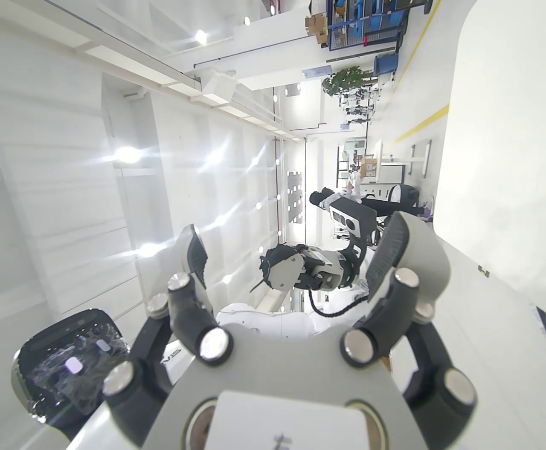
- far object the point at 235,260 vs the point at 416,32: The point at 235,260.
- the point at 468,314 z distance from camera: 1.55 meters.
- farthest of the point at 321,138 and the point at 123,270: The point at 321,138.
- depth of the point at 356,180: 2.63 meters.
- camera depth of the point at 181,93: 4.67 meters.
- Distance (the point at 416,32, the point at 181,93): 4.97 meters.
